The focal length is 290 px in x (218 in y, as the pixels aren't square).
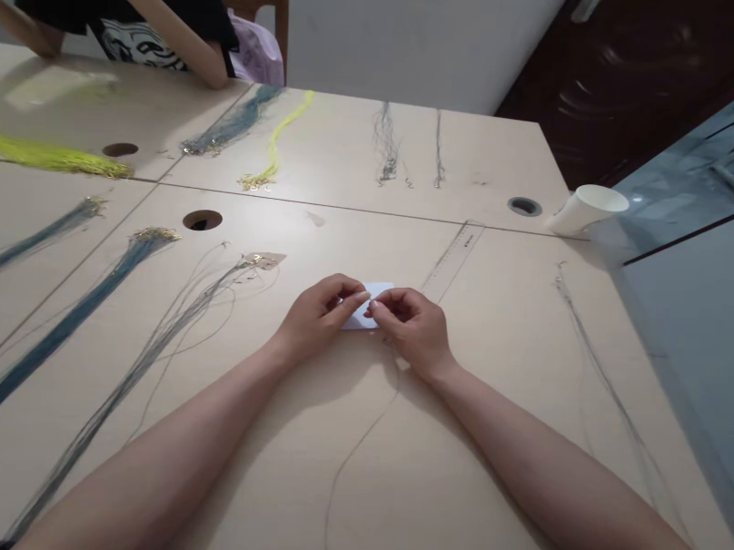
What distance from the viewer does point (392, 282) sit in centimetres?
37.8

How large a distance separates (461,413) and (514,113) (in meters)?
1.958

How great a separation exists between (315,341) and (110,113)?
2.276 ft

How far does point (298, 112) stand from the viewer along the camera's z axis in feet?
2.072

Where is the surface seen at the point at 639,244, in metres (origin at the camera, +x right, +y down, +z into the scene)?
(1.627, -0.240, 1.798)

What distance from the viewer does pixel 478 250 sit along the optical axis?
441 mm

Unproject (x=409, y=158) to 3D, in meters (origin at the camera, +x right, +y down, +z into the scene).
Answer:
(0.081, -0.298, 0.571)

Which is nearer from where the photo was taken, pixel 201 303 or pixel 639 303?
pixel 201 303

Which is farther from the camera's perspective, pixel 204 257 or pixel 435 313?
pixel 204 257

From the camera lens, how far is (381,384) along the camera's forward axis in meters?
0.297

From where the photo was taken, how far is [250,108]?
0.608 m

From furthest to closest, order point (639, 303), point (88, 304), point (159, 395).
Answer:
point (639, 303)
point (88, 304)
point (159, 395)

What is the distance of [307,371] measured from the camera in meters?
0.295

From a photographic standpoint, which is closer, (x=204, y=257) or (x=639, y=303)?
(x=204, y=257)

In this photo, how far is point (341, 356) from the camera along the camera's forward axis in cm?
30.9

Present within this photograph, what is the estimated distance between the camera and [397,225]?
1.481 ft

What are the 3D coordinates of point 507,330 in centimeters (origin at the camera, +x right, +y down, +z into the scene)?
(17.5, 9.3, 36.3)

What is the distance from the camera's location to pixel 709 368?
1.339 metres

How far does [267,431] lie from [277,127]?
0.680 meters

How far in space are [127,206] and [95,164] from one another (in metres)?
0.129

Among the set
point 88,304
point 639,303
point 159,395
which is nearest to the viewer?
point 159,395

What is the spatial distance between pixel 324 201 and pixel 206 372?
0.355 m

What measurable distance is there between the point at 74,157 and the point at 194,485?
0.605 m
